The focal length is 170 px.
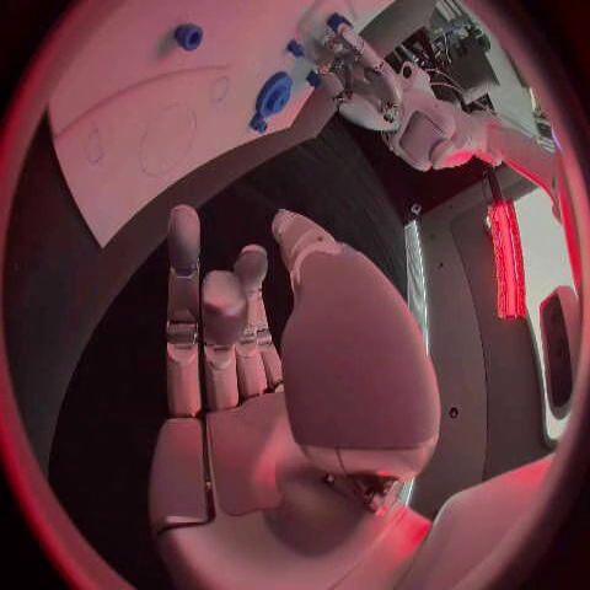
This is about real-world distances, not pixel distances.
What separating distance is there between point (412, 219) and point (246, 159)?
2530mm

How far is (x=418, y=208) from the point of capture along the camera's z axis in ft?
5.800

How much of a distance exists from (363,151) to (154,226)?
2.335 meters

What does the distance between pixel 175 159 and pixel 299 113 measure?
1.001 feet

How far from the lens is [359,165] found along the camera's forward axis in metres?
1.570

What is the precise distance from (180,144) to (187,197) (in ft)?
0.312

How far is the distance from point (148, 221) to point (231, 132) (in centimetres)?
14.4

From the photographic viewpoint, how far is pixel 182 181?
0.164 meters

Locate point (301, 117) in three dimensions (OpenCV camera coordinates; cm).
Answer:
(2.5, -35.2, 31.7)

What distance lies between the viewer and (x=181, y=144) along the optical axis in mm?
119

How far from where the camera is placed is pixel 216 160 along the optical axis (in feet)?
0.653

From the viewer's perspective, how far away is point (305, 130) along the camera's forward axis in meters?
0.425

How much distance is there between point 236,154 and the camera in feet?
0.771

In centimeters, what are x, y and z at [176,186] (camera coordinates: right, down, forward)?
(-14.4, -10.9, 16.0)

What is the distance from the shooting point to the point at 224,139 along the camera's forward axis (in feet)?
0.572

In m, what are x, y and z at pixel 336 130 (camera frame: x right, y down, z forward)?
(0.480, -1.415, 1.400)

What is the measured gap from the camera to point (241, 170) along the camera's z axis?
304 millimetres

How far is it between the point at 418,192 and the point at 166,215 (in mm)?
2584
